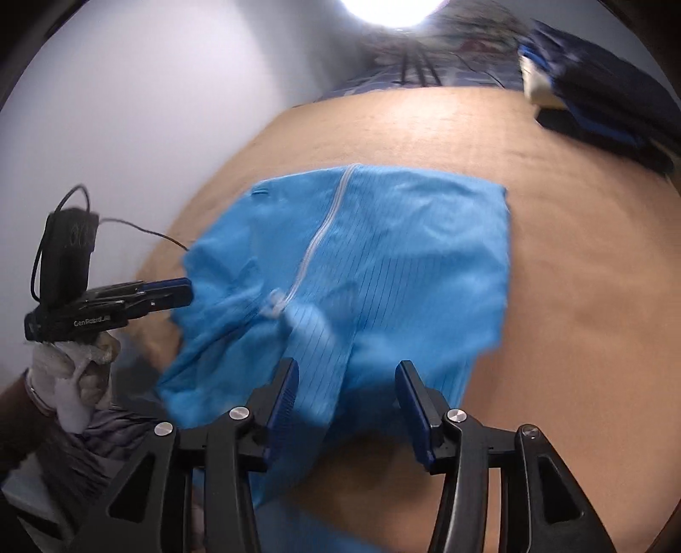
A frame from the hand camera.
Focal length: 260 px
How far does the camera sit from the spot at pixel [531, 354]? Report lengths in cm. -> Depth: 13.4 centimeters.
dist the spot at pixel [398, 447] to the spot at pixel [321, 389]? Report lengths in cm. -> Somewhere around 6.6 centimeters.
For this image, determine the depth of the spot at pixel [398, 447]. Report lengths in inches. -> The depth is 5.8 inches.
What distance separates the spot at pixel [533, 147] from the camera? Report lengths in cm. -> Estimated at 23.9 centimeters.
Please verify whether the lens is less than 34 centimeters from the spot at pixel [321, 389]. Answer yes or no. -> yes
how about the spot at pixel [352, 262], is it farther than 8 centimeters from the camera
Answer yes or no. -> yes
